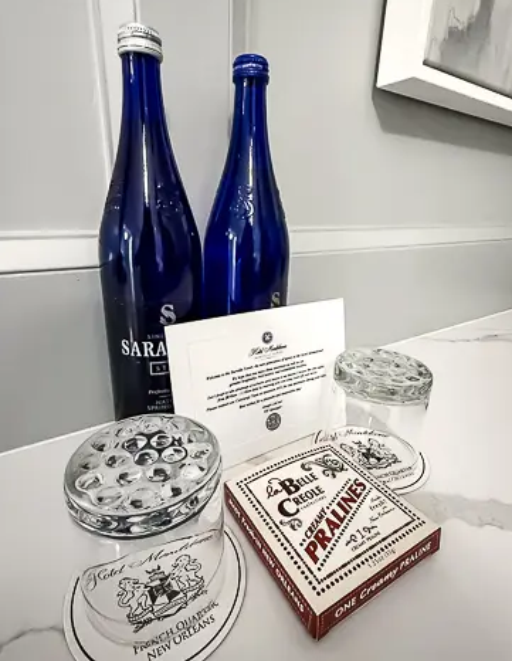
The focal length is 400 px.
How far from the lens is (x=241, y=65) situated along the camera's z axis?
343mm

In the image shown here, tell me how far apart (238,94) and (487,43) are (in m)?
0.44

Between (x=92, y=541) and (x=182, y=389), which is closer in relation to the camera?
(x=92, y=541)

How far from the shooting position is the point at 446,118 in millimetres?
635

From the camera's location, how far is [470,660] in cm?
24

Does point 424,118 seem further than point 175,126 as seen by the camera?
Yes

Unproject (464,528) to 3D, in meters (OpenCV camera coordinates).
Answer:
(0.17, 0.16, 0.33)

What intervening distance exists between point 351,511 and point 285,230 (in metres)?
0.27

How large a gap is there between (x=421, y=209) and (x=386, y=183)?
0.11 meters

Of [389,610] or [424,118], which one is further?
[424,118]

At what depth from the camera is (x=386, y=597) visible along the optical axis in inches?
10.7

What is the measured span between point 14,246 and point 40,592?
0.29m

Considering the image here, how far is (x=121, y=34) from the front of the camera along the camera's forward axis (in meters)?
0.30

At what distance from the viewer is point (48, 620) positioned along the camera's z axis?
0.84 feet

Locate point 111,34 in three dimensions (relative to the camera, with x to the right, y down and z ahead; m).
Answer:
(-0.13, -0.27, 0.36)

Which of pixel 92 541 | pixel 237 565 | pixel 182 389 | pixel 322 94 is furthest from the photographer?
pixel 322 94

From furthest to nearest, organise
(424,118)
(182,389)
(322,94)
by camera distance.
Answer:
(424,118)
(322,94)
(182,389)

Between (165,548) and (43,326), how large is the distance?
25cm

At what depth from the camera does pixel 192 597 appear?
261 mm

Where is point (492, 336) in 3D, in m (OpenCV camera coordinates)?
(0.48, 0.01, 0.81)

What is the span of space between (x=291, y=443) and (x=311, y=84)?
422mm

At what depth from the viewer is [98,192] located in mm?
402

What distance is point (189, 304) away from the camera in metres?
0.38
